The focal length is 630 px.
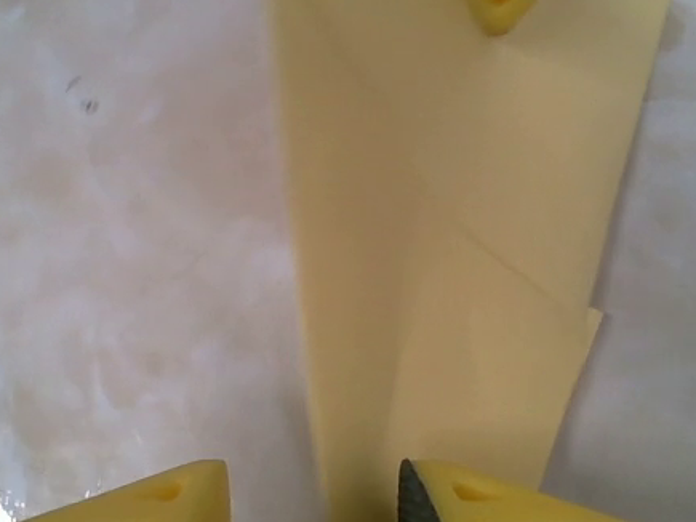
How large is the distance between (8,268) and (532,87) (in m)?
0.12

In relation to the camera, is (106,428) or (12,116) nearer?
(106,428)

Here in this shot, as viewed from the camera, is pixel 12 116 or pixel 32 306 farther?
pixel 12 116

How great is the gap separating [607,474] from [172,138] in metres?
0.12

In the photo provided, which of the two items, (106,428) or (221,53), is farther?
(221,53)

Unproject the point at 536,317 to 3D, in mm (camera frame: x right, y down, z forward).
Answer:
(37, 11, 125)

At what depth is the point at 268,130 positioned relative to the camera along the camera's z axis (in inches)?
5.93

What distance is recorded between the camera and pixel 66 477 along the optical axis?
4.86 inches

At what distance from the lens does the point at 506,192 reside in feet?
0.42

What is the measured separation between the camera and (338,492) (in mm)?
116

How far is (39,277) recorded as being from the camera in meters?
0.14

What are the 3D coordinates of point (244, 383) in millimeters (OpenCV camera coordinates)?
(-21, 25, 128)

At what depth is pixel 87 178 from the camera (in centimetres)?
15.0

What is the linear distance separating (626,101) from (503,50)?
0.03 metres

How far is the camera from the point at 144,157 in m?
0.15

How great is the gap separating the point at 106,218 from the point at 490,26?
94mm

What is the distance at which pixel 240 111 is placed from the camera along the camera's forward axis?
153mm

